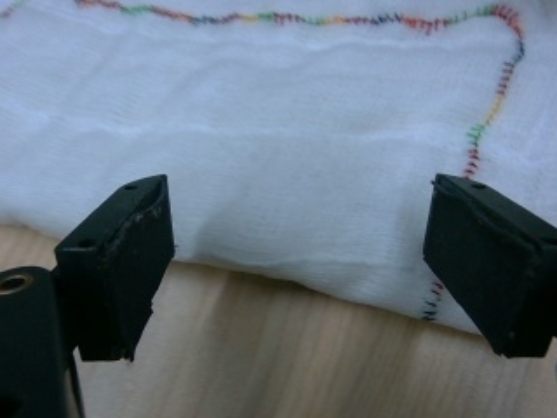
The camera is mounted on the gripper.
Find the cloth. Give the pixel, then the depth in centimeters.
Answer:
(272, 131), 13.0 centimeters
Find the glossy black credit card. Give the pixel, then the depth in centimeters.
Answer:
The camera can't see the glossy black credit card from here.
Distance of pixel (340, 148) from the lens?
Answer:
12.1 centimeters
